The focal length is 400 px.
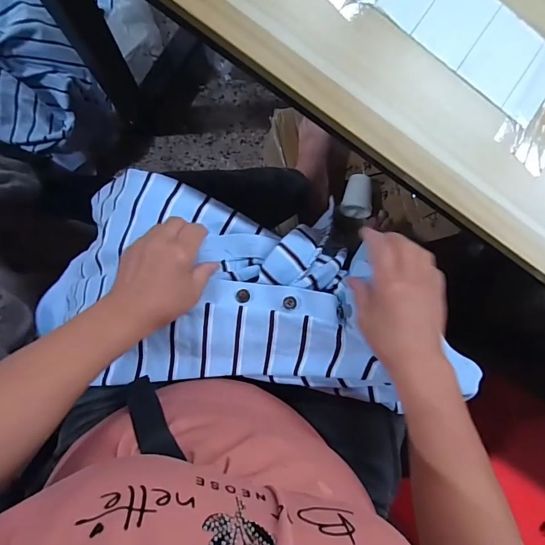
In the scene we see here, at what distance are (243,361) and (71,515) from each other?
0.235 meters

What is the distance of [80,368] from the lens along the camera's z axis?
12.32 inches

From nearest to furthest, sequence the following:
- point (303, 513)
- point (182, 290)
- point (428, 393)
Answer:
point (303, 513), point (428, 393), point (182, 290)

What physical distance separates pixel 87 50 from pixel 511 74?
0.589m

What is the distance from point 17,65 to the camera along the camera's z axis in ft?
2.542

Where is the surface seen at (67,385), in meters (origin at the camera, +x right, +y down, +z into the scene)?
(-0.158, 0.088, 0.305)

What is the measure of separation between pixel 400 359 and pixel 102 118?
84.4 cm

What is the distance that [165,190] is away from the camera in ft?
1.423

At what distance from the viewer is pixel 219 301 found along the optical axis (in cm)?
39.4

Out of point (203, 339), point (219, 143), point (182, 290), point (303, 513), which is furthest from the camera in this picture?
point (219, 143)

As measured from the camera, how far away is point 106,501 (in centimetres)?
19.3

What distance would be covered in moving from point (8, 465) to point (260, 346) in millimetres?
223

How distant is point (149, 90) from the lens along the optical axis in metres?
0.932

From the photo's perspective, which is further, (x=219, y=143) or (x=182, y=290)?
(x=219, y=143)

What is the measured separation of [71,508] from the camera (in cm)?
19.2

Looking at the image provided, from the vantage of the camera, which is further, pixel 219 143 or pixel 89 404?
pixel 219 143

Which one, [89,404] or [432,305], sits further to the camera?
[89,404]

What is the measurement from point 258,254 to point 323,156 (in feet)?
1.158

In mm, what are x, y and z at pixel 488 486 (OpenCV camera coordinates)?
(166, 164, 303)

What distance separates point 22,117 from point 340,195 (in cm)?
64.6

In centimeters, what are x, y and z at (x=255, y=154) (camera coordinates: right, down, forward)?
(-4.4, -30.2, 101.1)

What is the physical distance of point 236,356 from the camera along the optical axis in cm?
41.1

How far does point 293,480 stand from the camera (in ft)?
0.929
